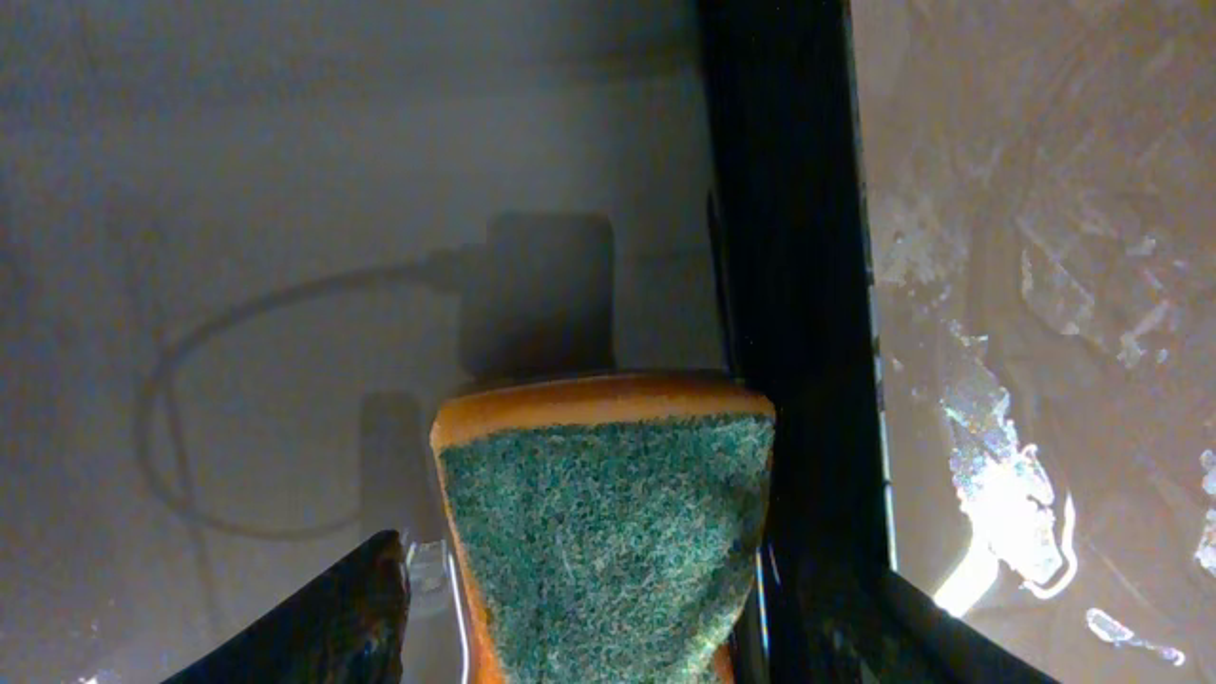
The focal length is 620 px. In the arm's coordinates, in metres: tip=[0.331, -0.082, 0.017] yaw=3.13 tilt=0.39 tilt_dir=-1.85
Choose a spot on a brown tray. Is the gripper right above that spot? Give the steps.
Brown tray: at (1064, 285)
Going straight down, the gripper lands at: (603, 561)
Gap right in the picture ≈ 0.097 m
Gap up in the picture ≈ 0.044 m
Picture right, in the arm's axes = (cos(yaw), sin(yaw)) = (cos(3.13), sin(3.13)) = (-1.000, 0.012)
Picture up, in the arm's axes = (-sin(yaw), cos(yaw)) = (-0.012, -1.000)
Move = gap right × picture right + gap up × picture up = 0.097 × (-1.000, 0.012) + 0.044 × (-0.012, -1.000) = (-0.098, -0.043) m
Goal = tip + move = (0.331, -0.082) + (-0.098, -0.043) = (0.233, -0.125) m
Distance to move = √((-0.098)² + (-0.043)²) = 0.107 m
Lined up (within 0.02 m)? 0.107 ≥ 0.02, so no
